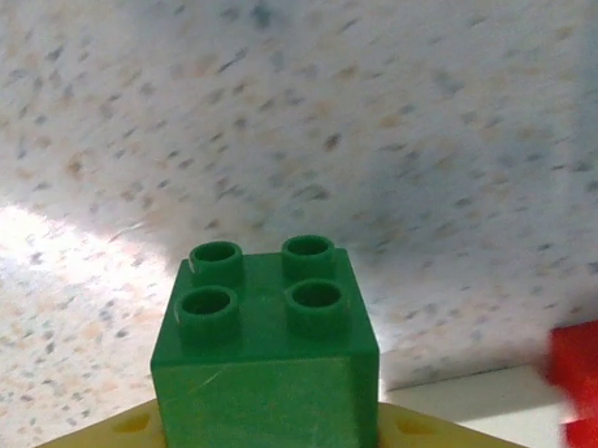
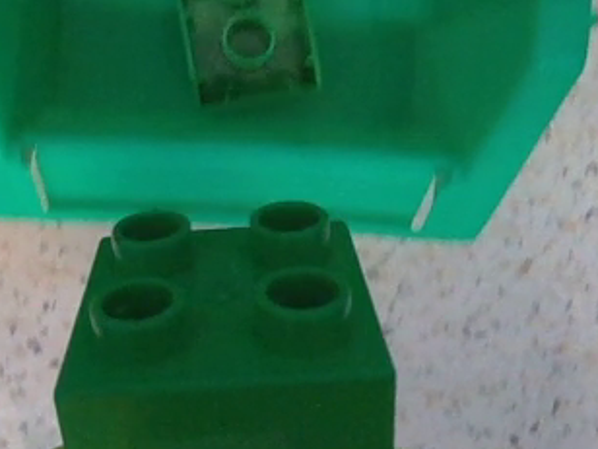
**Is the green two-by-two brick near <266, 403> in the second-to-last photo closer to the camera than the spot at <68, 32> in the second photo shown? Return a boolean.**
True

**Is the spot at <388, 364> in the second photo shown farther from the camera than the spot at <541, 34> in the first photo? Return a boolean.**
False

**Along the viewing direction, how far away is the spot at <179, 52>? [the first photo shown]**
0.103 m

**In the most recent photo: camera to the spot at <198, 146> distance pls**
0.167 m

